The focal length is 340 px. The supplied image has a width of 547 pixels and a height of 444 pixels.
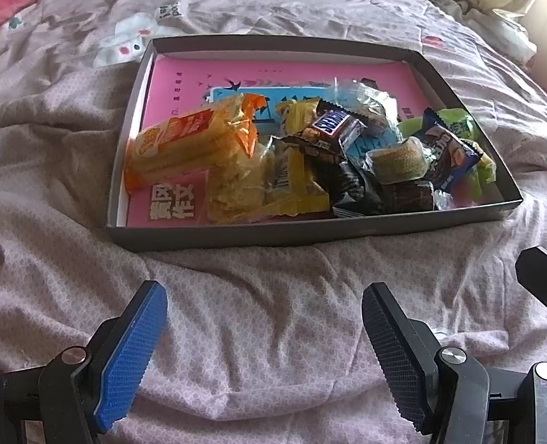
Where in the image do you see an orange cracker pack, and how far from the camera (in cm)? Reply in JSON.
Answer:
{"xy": [186, 142], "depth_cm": 19.5}

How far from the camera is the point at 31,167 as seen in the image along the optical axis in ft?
0.746

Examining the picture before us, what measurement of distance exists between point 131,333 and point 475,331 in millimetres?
220

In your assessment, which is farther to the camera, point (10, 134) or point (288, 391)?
point (10, 134)

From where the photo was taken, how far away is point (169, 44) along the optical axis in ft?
0.981

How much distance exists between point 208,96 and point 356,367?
24.8 cm

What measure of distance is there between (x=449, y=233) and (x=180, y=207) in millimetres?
188

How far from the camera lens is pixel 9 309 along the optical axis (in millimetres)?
141

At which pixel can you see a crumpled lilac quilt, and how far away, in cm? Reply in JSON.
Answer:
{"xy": [274, 316], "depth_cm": 19.1}

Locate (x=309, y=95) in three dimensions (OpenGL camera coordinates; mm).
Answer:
(34, 117, -303)

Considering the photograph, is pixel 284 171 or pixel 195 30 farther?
pixel 195 30

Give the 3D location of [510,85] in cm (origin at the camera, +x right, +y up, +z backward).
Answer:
(37.2, 20.4, -40.8)

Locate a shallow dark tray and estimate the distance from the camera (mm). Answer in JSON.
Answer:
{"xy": [308, 231], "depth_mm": 197}

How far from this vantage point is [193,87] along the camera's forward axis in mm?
292

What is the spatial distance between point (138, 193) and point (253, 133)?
91mm

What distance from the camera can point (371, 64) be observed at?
13.67 inches

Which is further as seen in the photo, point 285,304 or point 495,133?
point 495,133

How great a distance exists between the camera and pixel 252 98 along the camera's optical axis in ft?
0.660

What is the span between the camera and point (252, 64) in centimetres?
32.4

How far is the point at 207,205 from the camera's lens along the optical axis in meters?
0.207
